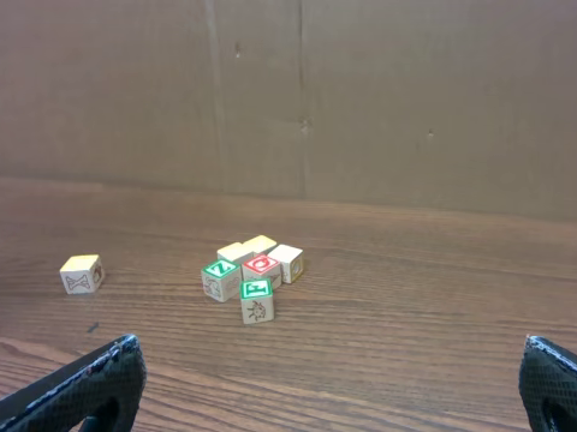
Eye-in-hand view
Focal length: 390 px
Point to a pale yellow block, then give the depth in millimeters.
(82, 275), 414 mm

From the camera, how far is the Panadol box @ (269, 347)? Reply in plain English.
There isn't a Panadol box in this view.

